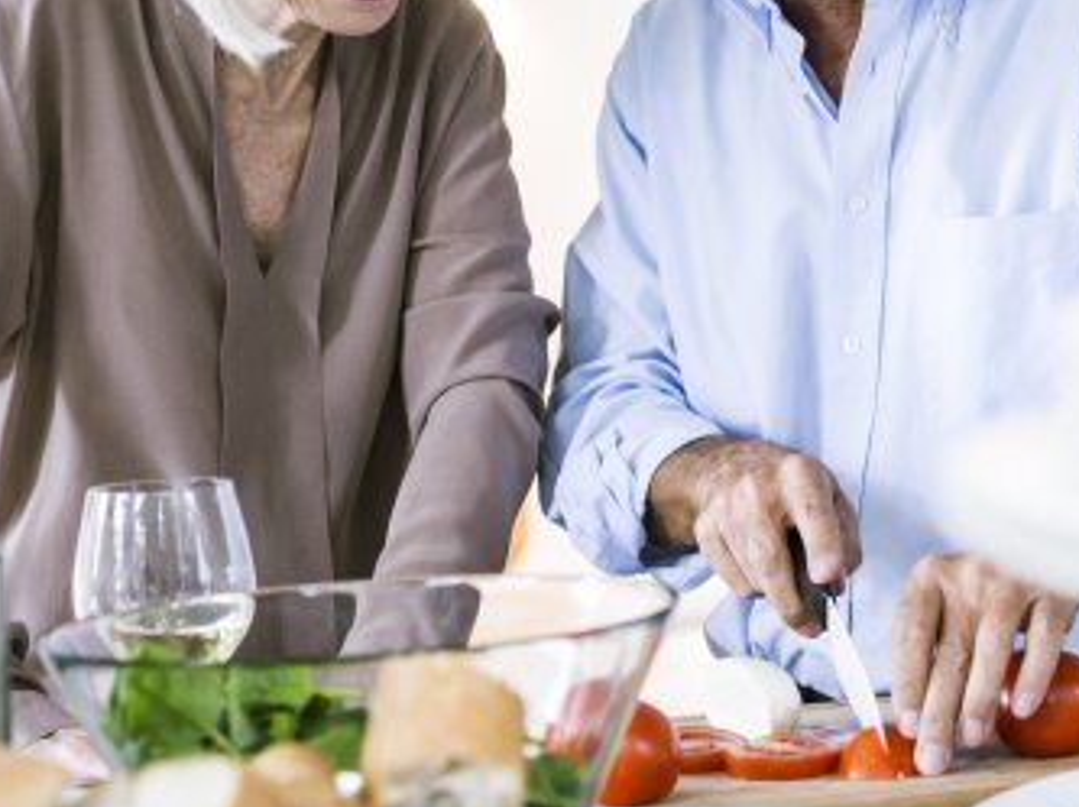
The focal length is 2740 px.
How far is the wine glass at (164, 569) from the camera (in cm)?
141.1
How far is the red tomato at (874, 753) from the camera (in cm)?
158.9
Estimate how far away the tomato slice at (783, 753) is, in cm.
160.5
